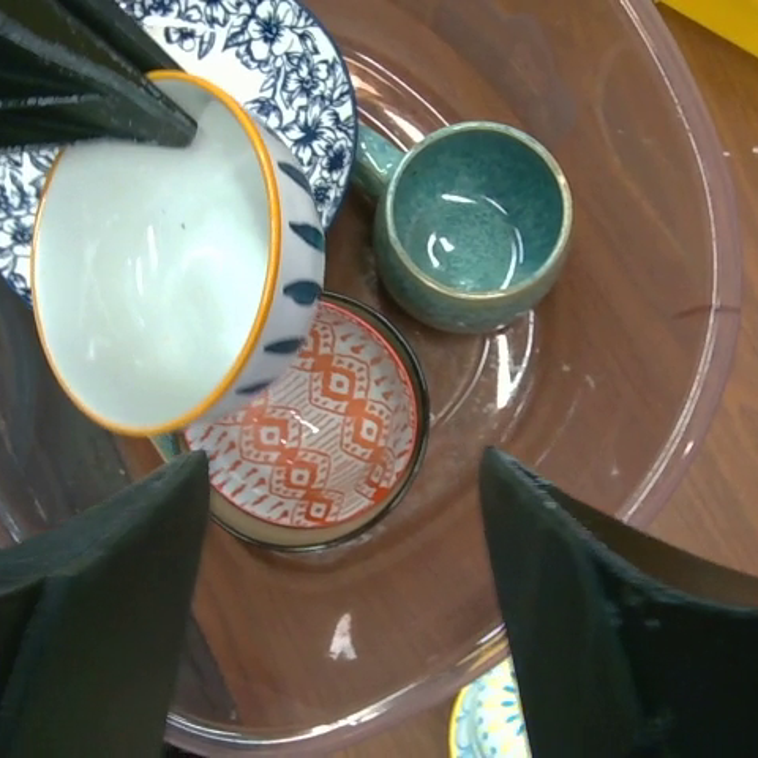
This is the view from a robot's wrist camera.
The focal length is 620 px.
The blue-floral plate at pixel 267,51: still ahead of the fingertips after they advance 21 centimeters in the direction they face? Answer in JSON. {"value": true}
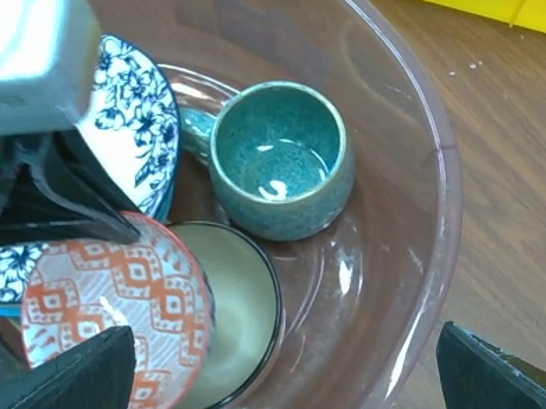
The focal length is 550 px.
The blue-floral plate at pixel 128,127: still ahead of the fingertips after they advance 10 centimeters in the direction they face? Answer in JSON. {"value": true}
